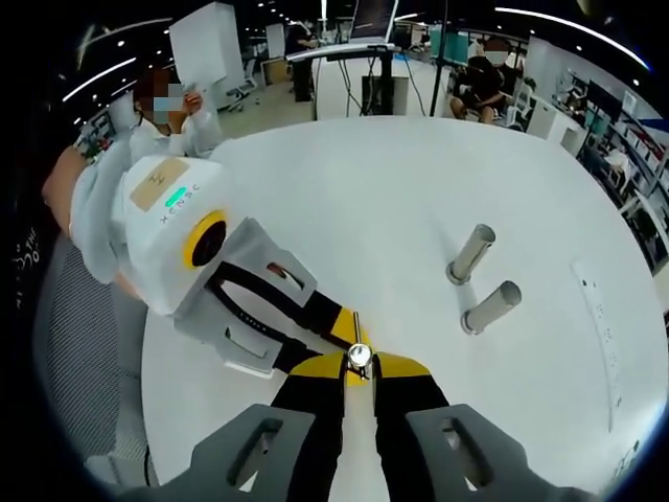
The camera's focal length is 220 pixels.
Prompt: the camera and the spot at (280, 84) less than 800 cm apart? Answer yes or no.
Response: Yes

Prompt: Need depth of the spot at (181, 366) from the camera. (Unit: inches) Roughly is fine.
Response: Approximately 6 in

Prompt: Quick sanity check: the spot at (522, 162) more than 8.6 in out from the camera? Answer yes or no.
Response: Yes

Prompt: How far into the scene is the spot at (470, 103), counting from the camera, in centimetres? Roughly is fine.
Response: Approximately 147 cm

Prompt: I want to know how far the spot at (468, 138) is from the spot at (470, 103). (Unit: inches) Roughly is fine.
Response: Approximately 72 in

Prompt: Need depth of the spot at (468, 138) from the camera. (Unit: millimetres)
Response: Approximately 382 mm

